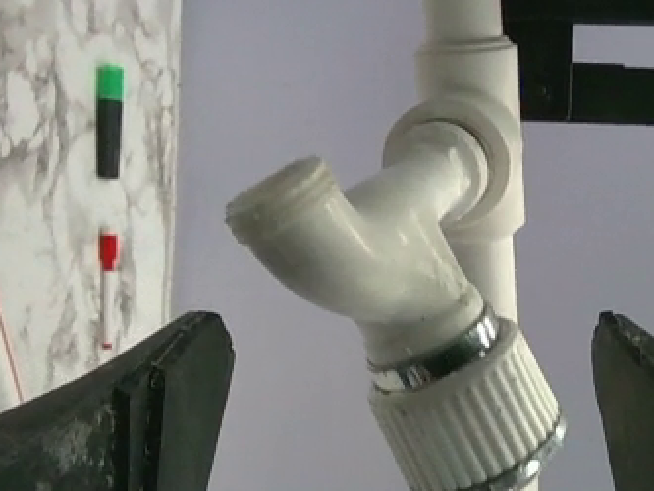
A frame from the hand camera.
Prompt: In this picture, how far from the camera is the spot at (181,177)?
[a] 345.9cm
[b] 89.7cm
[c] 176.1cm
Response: [b]

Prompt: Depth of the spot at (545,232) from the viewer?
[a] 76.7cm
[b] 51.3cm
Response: [a]

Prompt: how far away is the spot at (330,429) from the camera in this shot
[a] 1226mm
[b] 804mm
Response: [b]

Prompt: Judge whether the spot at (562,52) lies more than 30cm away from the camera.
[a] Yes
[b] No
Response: [b]

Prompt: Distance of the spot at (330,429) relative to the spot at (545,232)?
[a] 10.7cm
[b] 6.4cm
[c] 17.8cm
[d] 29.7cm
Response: [d]

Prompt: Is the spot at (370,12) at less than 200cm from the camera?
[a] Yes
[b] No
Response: [a]

